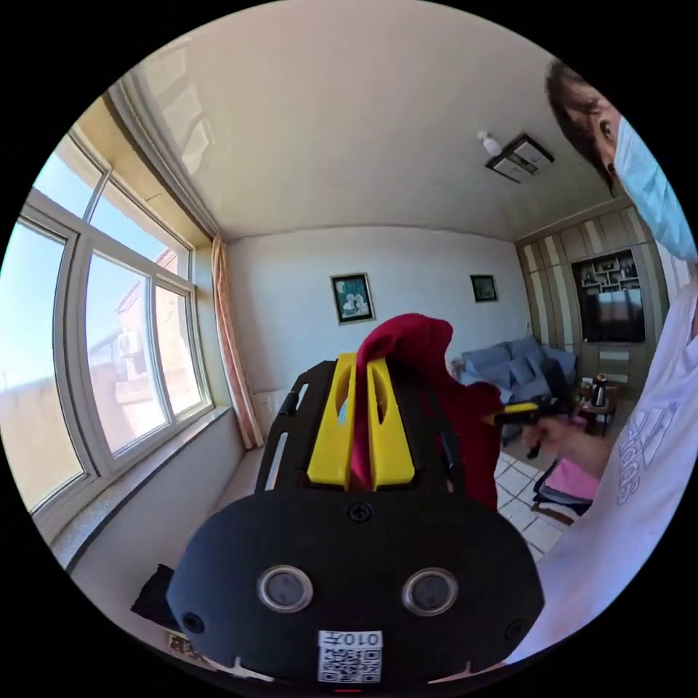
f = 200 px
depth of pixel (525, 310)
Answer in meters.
3.960 meters.
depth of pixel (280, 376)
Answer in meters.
3.017 meters.
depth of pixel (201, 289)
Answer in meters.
2.559 meters.
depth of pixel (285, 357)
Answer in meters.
3.033 meters.
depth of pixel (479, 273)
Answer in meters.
3.709 meters.
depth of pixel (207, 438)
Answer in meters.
1.761 meters.
